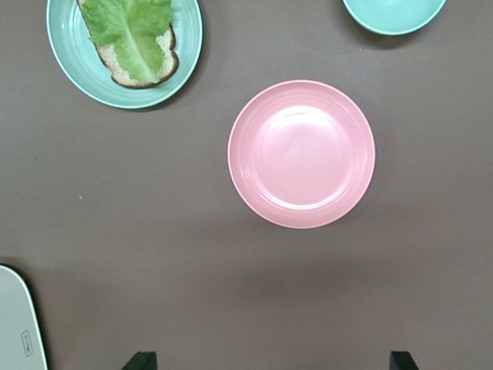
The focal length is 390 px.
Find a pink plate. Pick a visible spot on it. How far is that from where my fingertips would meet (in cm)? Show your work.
Where the fingertips would meet: pixel (274, 360), depth ≈ 16.4 cm
Pink plate: pixel (301, 155), depth ≈ 54.6 cm
Forward = object depth − fingertip depth = 54.6 − 16.4 = 38.2 cm
Right of the fingertips ≈ 1.4 cm
Down from the fingertips ≈ -14.1 cm
Total distance = √(forward² + right² + down²) = √(38.2² + 1.4² + (-14.1)²) = 40.7 cm
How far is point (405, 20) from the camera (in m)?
0.494
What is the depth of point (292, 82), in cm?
51.1
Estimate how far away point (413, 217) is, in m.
0.564
